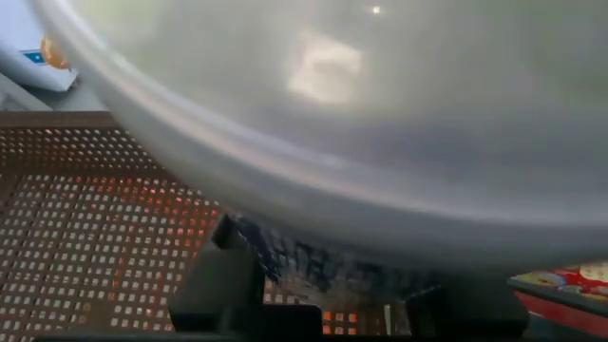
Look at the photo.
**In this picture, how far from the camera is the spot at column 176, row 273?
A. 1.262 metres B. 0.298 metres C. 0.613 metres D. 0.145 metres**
B

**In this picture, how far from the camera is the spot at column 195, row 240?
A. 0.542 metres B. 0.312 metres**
B

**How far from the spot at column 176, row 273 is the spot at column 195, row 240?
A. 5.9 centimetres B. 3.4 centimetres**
B

